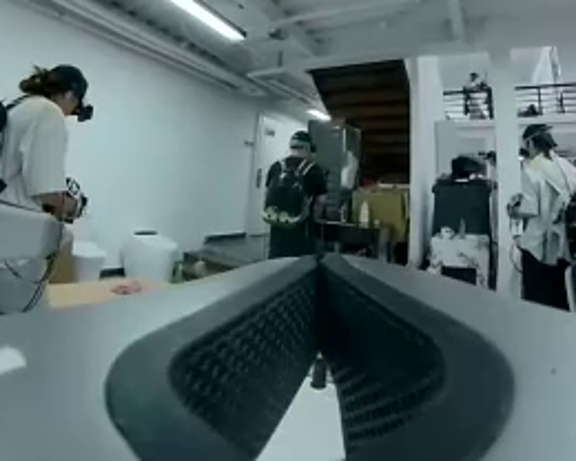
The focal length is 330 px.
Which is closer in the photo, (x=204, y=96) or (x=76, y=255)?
(x=76, y=255)

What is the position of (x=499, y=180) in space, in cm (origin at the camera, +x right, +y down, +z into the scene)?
(182.8, -31.9, 261.0)

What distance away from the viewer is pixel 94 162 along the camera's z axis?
10.235ft

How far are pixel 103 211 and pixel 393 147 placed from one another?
11.734 ft

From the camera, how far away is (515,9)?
2143mm

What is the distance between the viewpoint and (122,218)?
3534 millimetres

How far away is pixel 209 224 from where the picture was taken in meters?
4.623

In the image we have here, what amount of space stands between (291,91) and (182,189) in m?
2.044

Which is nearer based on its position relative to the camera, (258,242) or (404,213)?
(404,213)

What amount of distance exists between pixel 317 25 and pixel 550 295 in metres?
3.059

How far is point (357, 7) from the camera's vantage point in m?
2.170

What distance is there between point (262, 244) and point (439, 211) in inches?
110.18

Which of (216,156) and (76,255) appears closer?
(76,255)

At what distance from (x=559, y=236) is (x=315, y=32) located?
2.938 meters

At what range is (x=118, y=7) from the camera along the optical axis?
2.825m

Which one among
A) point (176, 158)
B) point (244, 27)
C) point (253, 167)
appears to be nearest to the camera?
point (244, 27)

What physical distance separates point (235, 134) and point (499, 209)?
138.45 inches

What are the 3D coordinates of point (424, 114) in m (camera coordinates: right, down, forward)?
(1.492, -1.192, 3.312)

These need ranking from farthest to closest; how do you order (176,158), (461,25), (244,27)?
1. (176,158)
2. (244,27)
3. (461,25)

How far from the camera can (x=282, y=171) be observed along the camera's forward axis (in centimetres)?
263.9

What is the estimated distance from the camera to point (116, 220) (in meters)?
3.471

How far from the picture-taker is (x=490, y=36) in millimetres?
2420

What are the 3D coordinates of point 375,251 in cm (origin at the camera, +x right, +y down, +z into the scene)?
(74.5, 20.3, 295.7)
